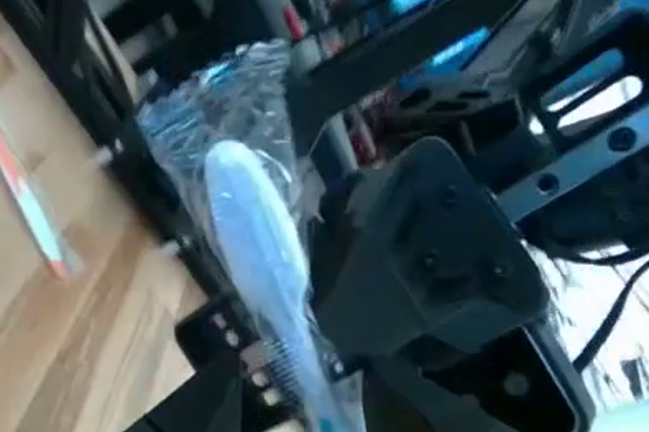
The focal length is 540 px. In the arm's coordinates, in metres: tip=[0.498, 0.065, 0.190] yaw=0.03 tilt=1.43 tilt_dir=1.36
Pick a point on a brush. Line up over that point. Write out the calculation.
Brush: at (283, 330)
Spot straight below the gripper: (302, 372)
Offset right in the image: about -0.013 m
Offset up in the image: about -0.001 m
Image right, in the arm's axes = (cos(yaw), sin(yaw)) = (cos(0.03), sin(0.03)) = (1.000, 0.030)
Image up, in the arm's axes = (-sin(yaw), cos(yaw)) = (-0.030, 1.000)
Move = offset right * image right + offset up * image up = -0.013 * (1.000, 0.030) + (-0.001) * (-0.030, 1.000) = (-0.013, -0.001) m
Target = tip + move = (0.498, 0.065) + (-0.013, -0.001) = (0.485, 0.064) m
Length of the move = sqrt((-0.013)^2 + (-0.001)^2) = 0.013 m
Lined up before moving (within 0.02 m)? 0.013 < 0.02, so yes
